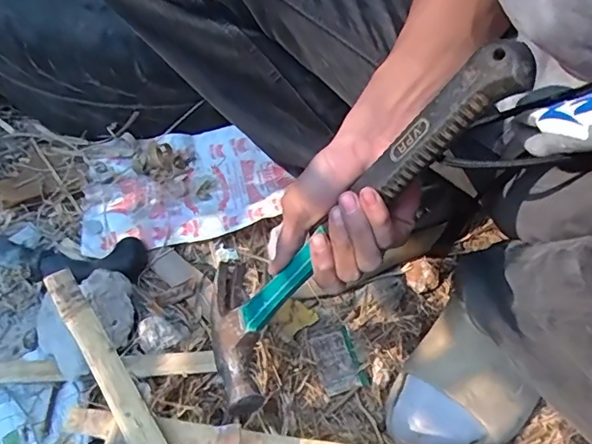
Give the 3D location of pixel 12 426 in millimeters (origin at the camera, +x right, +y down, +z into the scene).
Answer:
(-257, 185, 444)

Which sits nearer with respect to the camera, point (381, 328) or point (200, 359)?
point (200, 359)

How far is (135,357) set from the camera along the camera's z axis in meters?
0.494

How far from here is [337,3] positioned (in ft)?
1.274

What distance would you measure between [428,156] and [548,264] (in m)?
0.094

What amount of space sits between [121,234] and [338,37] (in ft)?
1.129

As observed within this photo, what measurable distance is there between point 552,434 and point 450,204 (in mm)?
231

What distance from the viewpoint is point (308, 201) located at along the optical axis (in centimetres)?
35.0

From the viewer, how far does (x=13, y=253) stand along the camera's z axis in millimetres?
573

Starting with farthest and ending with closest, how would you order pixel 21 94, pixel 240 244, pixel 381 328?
pixel 21 94 > pixel 240 244 > pixel 381 328

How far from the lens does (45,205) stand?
0.615m

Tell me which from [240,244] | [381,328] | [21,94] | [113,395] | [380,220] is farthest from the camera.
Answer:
[21,94]

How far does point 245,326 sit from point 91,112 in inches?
16.46

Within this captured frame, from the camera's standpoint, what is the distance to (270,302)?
39.4 centimetres

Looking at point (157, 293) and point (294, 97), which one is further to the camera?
point (157, 293)

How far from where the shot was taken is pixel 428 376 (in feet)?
1.465

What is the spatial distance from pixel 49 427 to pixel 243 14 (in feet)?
1.313

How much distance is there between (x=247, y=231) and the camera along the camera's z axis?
608 millimetres

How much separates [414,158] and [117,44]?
16.95 inches

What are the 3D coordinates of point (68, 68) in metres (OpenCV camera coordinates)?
(-0.287, -0.195, 0.621)

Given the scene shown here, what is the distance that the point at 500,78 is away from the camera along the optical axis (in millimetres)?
272

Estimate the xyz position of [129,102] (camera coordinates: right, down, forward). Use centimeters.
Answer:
(-22.0, -15.8, 65.0)

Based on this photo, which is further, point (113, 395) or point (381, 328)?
point (381, 328)
